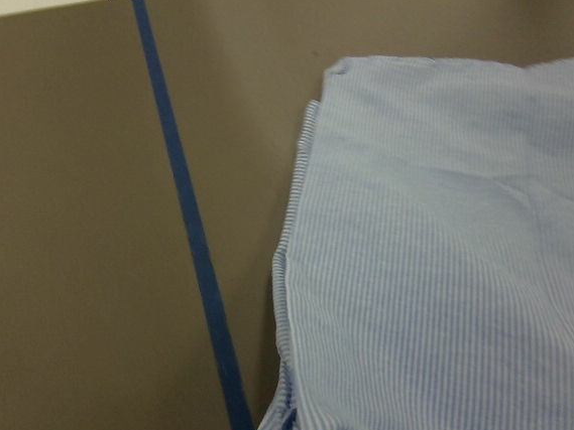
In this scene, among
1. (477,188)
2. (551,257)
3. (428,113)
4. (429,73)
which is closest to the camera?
(551,257)

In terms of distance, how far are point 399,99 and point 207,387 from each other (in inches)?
8.95

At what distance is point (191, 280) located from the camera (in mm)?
251

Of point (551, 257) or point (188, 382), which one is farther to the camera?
point (551, 257)

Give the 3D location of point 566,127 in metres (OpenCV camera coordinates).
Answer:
(0.184, -0.058, 0.314)

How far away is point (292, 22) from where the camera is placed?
0.380 meters

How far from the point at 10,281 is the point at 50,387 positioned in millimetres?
68

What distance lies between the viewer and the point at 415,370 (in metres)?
0.216

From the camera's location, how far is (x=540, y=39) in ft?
1.206

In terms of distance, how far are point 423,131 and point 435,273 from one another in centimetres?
11.1

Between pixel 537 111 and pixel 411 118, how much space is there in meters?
0.086

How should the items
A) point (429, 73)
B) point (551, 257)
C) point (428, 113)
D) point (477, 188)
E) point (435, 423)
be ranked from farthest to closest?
point (429, 73)
point (428, 113)
point (477, 188)
point (551, 257)
point (435, 423)

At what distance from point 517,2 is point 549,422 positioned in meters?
0.339

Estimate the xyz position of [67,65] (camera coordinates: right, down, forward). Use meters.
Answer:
(-0.166, -0.113, 0.351)

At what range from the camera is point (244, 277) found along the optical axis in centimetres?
25.1

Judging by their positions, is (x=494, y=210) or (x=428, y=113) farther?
(x=428, y=113)

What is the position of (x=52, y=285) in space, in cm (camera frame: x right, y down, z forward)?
(-12.6, 3.8, 24.9)

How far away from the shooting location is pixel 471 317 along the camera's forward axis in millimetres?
227

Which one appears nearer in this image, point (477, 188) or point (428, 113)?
point (477, 188)

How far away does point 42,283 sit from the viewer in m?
0.250

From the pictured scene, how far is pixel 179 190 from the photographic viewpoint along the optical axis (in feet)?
0.935

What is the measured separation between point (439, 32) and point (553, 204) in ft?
0.559

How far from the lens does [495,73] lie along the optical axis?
345 millimetres
